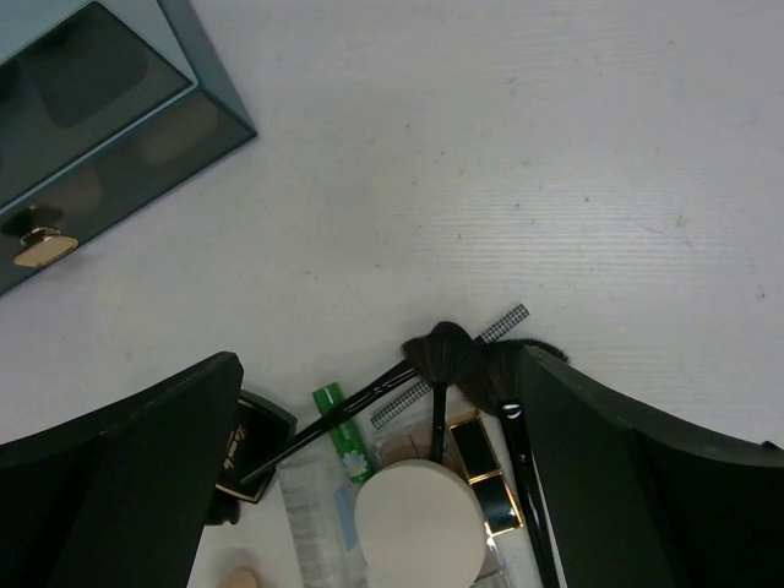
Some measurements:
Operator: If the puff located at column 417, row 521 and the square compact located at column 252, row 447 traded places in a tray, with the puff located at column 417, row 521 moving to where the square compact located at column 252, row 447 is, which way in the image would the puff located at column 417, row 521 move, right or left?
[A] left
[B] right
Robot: [A] left
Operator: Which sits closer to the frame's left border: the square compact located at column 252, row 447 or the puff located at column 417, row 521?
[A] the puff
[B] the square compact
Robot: [B] the square compact
